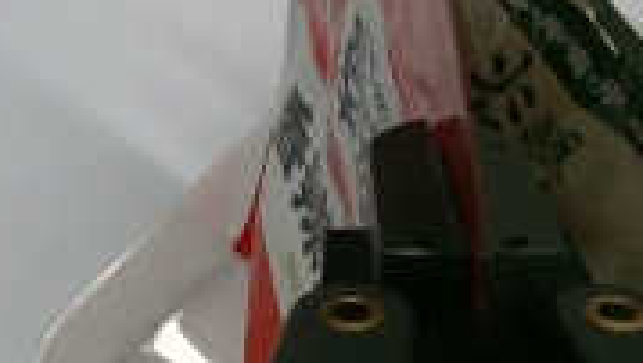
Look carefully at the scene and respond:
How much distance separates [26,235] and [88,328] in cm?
4.9

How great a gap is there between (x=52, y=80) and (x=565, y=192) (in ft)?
0.772

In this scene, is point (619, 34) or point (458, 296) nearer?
point (458, 296)

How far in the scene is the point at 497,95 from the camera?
20.3cm

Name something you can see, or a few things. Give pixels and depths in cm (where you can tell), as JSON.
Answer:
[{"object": "brown packet", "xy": [580, 91], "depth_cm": 19.2}, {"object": "red packet", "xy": [357, 30]}]

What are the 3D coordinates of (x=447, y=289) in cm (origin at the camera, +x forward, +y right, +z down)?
(8.1, 1.3, 1.1)

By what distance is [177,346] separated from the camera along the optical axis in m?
0.299

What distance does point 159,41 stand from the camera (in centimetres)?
36.5

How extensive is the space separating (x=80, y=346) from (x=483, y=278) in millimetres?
242

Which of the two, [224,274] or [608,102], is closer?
[608,102]

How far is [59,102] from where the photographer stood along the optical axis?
344mm

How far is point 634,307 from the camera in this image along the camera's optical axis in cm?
7.0

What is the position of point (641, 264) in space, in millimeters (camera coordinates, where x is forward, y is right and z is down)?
(217, 91, 23)

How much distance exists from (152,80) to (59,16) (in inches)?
2.22

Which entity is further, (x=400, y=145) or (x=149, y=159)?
(x=149, y=159)

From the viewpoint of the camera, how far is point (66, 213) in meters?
0.320

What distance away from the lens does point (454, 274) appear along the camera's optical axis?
0.080 metres

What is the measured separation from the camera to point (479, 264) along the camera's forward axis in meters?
0.079
